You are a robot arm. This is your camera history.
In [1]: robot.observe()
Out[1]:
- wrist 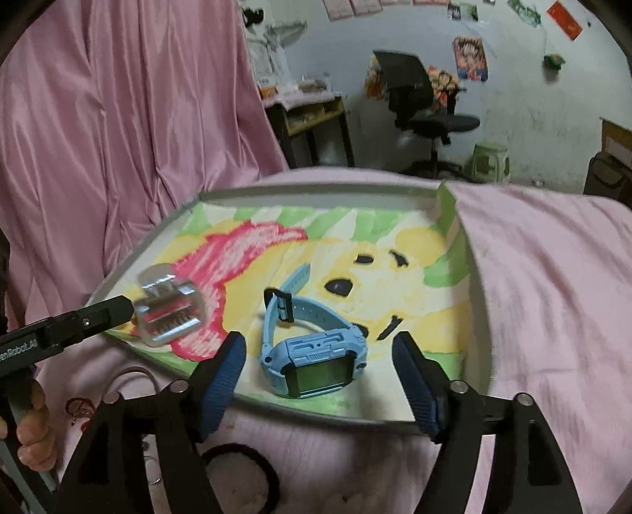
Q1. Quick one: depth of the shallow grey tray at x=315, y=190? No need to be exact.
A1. 309 mm

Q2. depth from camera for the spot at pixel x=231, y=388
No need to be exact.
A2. 88 mm

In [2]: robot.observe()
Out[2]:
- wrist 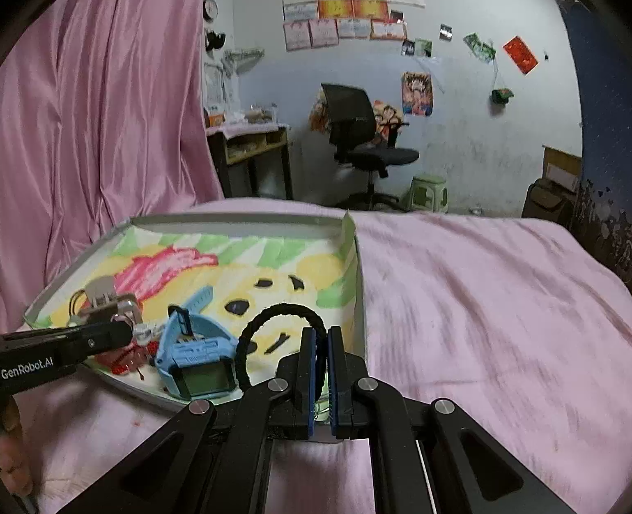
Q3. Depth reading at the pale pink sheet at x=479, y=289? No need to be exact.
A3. 220 mm

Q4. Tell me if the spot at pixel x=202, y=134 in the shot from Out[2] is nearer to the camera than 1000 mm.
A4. yes

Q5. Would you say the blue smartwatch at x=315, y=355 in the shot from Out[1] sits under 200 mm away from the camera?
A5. yes

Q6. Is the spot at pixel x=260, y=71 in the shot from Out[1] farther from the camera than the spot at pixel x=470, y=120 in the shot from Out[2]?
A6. no

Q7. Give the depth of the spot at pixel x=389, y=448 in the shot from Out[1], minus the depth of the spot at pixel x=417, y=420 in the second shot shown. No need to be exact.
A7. 36 mm

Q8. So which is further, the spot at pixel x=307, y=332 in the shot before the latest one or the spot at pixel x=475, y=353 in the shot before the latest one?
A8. the spot at pixel x=307, y=332 in the shot before the latest one

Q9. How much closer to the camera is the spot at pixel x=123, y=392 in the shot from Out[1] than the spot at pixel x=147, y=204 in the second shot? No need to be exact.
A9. 546 mm

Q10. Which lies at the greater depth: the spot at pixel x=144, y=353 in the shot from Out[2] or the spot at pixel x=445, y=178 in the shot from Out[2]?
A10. the spot at pixel x=445, y=178 in the shot from Out[2]

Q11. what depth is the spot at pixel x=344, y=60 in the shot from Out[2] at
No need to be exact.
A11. 1492 mm

